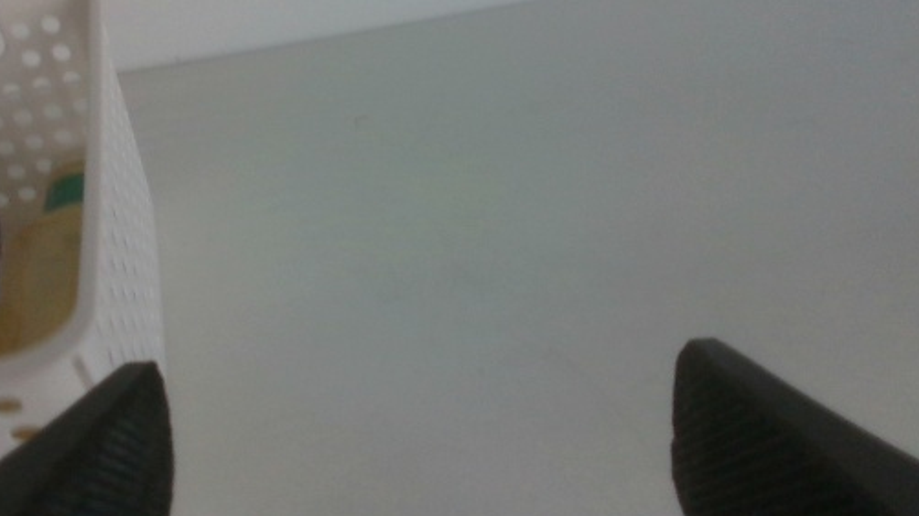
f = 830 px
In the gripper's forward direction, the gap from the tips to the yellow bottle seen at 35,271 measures 26 centimetres.
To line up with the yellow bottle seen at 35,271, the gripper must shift left.
